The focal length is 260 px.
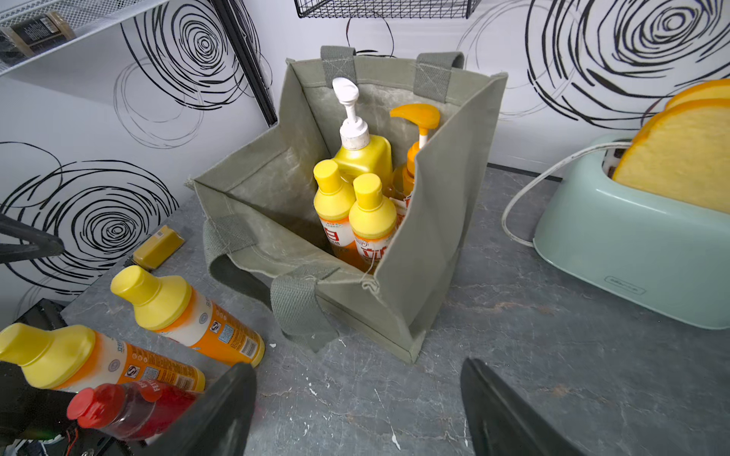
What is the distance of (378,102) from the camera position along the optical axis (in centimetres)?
29.6

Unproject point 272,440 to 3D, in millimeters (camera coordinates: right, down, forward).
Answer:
(-114, 269, 343)

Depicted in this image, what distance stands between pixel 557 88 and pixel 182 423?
0.62m

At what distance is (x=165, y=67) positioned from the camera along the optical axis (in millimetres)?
627

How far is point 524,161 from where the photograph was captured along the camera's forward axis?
56.0cm

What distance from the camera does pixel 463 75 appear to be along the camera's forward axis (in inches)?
9.35

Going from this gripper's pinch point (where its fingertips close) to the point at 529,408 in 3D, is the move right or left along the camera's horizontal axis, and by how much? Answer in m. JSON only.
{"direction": "right", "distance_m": 0.046}

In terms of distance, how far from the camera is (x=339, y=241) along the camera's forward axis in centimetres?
33.3

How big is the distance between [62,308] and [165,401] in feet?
1.91

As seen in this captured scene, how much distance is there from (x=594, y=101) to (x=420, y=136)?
0.39 m

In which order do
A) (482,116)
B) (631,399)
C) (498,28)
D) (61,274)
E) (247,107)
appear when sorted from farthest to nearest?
(247,107), (61,274), (498,28), (631,399), (482,116)

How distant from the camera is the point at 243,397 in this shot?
0.09m

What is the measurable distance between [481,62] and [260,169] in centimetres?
46.8

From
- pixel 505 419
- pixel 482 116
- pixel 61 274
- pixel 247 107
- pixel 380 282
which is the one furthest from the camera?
pixel 247 107

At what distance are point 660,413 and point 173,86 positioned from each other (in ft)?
3.42

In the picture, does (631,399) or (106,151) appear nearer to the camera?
(631,399)

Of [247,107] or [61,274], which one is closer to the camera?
[61,274]

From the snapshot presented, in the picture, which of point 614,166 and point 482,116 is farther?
point 614,166

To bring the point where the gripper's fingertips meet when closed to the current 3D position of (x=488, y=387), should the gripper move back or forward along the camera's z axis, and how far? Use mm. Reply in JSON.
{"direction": "back", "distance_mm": 17}

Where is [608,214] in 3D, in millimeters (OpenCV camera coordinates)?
(297, -14, 301)

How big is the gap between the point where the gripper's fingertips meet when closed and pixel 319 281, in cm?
8.7

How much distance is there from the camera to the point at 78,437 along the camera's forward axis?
0.37 m

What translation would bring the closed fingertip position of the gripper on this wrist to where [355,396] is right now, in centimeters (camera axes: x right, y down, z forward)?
(-0.3, 17.0, 26.1)

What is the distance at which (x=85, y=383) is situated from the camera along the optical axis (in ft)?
0.84

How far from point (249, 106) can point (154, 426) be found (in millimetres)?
824

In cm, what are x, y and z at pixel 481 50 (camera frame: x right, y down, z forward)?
(23.1, -30.7, 47.6)

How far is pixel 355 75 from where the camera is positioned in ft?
0.96
